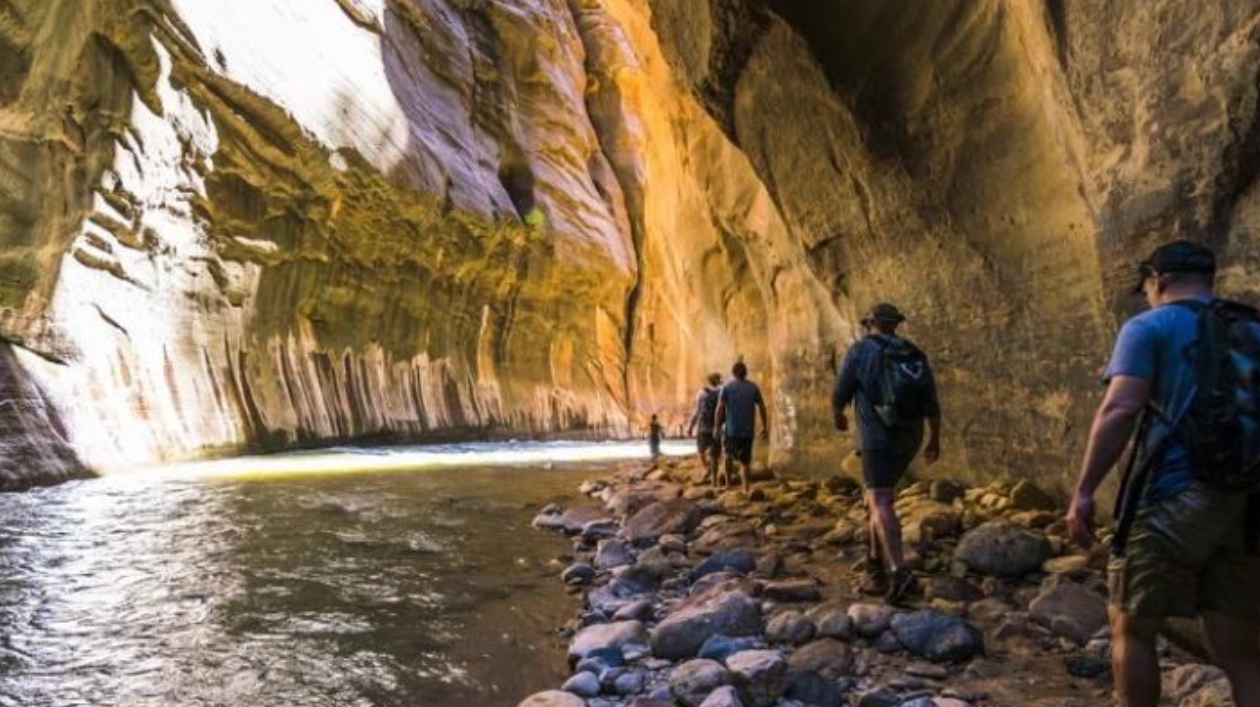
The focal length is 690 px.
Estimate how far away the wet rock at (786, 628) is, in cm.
333.4
